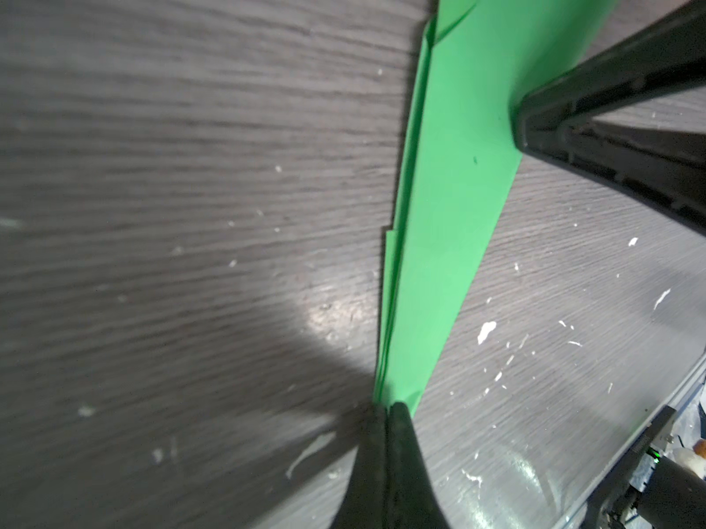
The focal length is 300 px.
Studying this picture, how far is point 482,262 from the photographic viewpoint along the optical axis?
0.104 m

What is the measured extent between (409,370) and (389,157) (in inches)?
2.49

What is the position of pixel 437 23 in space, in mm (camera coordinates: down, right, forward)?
(-57, 21, 70)

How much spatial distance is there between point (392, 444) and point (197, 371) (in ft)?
0.159

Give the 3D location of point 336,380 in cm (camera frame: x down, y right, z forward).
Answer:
(3.1, -0.4, 8.7)

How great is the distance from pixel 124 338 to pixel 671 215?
0.444ft

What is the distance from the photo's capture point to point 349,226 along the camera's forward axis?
0.076m

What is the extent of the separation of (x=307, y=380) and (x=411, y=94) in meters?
0.076

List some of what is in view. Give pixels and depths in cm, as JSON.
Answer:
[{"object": "paper", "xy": [445, 206], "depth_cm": 8.6}]

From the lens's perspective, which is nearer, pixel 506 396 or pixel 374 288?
pixel 374 288

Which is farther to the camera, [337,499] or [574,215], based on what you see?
[574,215]

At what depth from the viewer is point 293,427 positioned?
3.34 inches

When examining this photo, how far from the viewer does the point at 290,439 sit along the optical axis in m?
0.085

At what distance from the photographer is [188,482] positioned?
0.246 ft

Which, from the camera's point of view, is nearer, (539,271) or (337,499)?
(337,499)

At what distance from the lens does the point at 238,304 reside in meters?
0.069

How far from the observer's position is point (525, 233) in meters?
0.111

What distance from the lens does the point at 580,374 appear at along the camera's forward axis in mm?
174
